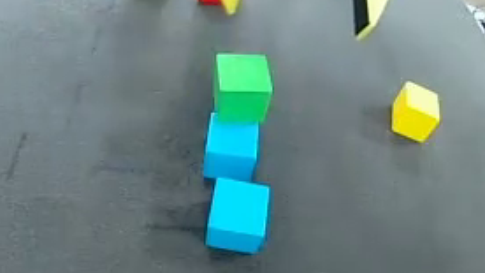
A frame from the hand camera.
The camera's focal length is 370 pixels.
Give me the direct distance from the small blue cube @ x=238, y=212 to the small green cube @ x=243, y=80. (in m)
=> 0.075 m
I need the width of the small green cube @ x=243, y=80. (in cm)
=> 3.2 cm
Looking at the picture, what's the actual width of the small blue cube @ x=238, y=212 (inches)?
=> 1.3 in
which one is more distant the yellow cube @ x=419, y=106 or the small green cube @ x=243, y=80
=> the yellow cube
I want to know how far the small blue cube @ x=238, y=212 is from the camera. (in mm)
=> 197 mm
